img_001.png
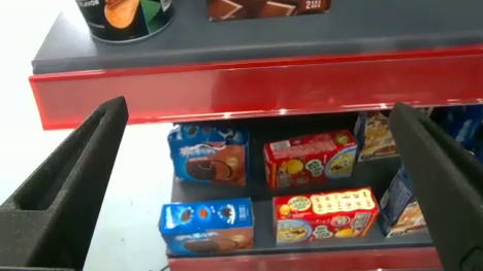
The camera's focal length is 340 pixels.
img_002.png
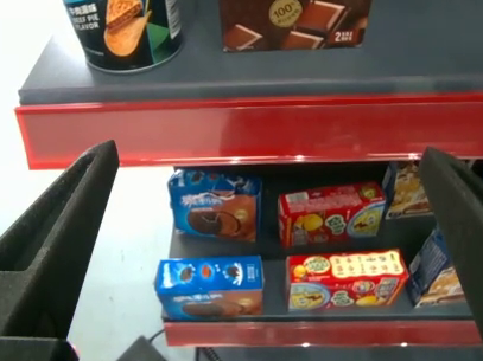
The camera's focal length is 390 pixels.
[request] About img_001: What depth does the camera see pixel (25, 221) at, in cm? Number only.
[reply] 7.4
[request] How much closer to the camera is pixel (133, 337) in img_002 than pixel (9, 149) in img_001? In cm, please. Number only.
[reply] 30.8
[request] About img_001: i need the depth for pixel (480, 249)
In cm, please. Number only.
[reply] 8.1
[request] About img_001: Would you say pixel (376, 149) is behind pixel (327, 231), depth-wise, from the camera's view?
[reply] Yes
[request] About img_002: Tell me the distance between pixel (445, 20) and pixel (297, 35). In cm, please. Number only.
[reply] 10.7
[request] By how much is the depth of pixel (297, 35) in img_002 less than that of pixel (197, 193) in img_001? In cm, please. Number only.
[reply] 36.5
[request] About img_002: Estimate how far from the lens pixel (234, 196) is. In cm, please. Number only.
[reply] 56.3
